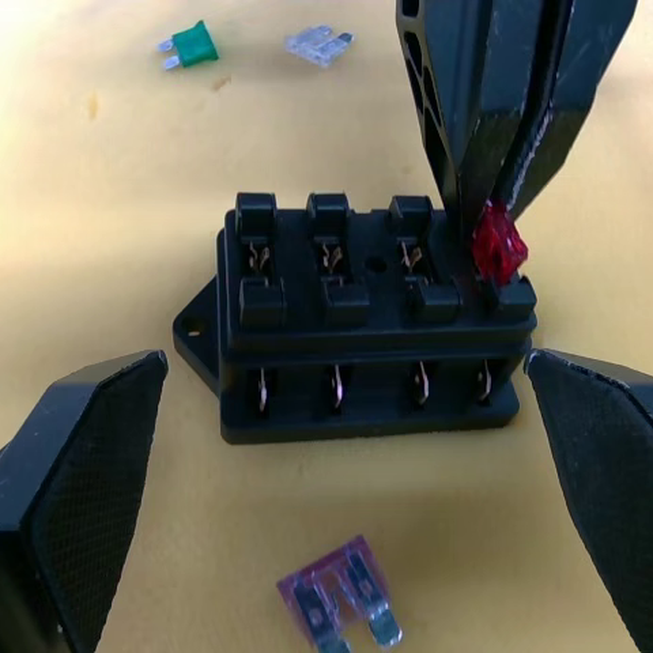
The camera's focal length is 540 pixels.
Q1. Which horizontal direction does the purple fuse seen at <340, 591> take toward the red fuse seen at <501, 250> in this image, right or left? Format: JSON
A1. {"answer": "right"}

Q2. the move from the green fuse seen at <192, 44> to the purple fuse seen at <340, 591> in camera left/right, up/down, forward/back? Measure in millimeters. Positive means right and down and forward. Format: JSON
A2. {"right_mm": 48, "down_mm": 158, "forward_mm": -96}

Q3. In terms of distance from the camera, is the red fuse seen at <501, 250> closer or farther than the green fuse seen at <192, 44>? Format: JSON
A3. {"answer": "closer"}

Q4. Hey, in this wrist-cam shot, is the purple fuse seen at <340, 591> down or up from the red fuse seen at <501, 250>? Format: JSON
A4. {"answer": "down"}

